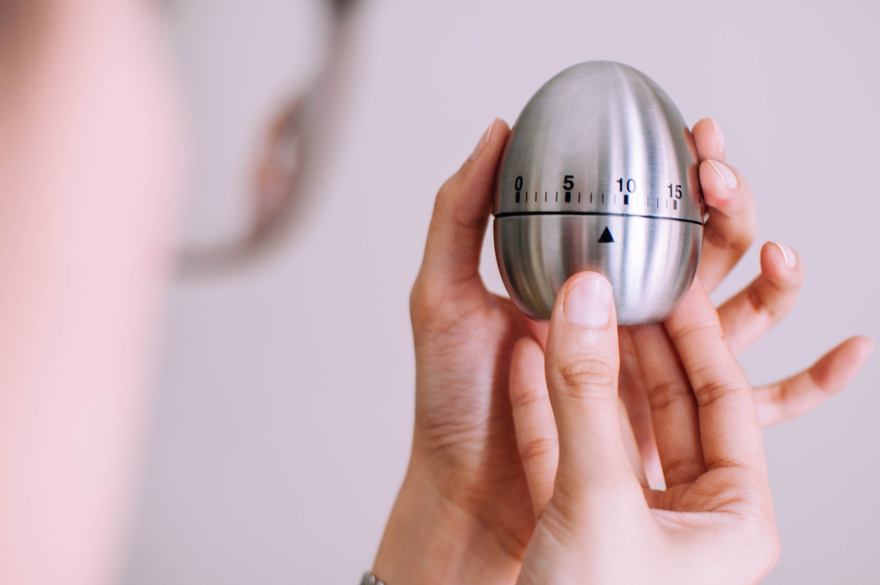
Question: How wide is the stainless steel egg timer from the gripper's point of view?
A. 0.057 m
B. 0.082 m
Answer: A

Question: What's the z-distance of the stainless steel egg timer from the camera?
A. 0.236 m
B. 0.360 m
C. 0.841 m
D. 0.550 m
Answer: A

